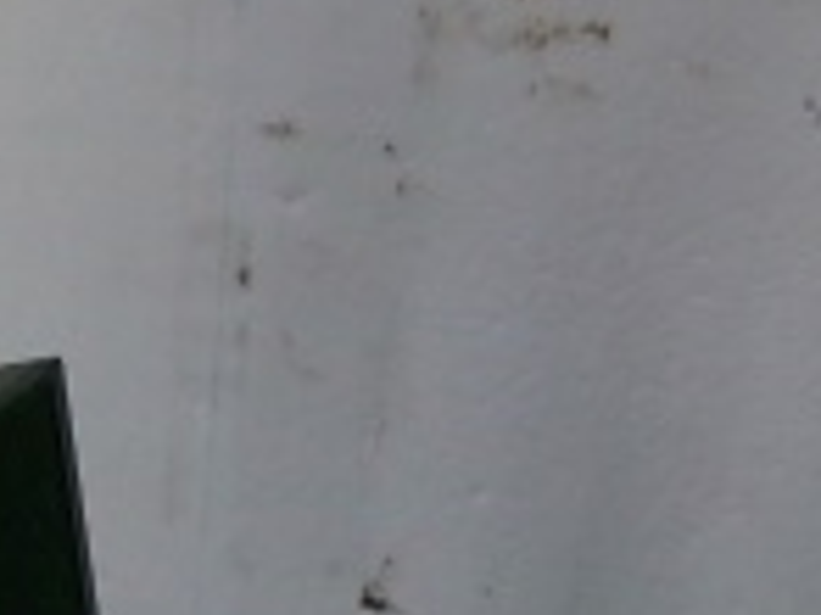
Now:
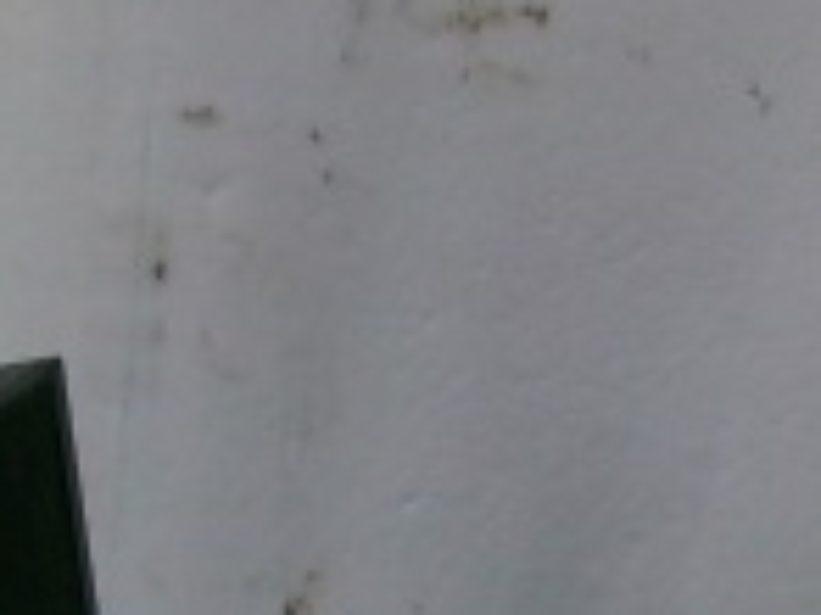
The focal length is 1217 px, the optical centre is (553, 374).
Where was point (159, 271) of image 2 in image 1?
[243, 276]
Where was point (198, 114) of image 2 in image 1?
[279, 128]
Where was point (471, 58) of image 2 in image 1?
[537, 74]
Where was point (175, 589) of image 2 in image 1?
[261, 573]
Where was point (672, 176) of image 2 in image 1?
[730, 185]
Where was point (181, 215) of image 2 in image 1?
[264, 223]
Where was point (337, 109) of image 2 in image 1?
[410, 122]
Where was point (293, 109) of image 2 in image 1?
[368, 122]
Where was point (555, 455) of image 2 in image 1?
[617, 450]
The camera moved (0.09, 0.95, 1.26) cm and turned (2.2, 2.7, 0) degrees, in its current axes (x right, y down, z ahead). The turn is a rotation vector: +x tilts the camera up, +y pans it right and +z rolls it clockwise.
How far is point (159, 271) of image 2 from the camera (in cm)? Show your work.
Match in image 1: (243, 276)
Lens distortion: small
Corrected for the turn = (243, 276) rotated by (-2.2, -2.7, 0) degrees = (182, 322)
Parallax in y = 322 - 271 = 51 px
Pixels from centre = 322 - 374 = -52 px
Depth = (focal length * move down - pixels from centre * move ahead) / parallax = (1217 * 0.95 - (-52) * 1.26) / 51 = (1156.15 - (-65.52)) / 51 = 1221.67 / 51 = 24.0 cm
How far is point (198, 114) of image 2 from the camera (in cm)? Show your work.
Match in image 1: (279, 128)
Lens distortion: small
Corrected for the turn = (279, 128) rotated by (-2.2, -2.7, 0) degrees = (220, 174)
Parallax in y = 174 - 114 = 60 px
Pixels from centre = 174 - 374 = -200 px
Depth = (focal length * move down - pixels from centre * move ahead) / parallax = (1217 * 0.95 - (-200) * 1.26) / 60 = (1156.15 - (-252)) / 60 = 1408.15 / 60 = 23.5 cm
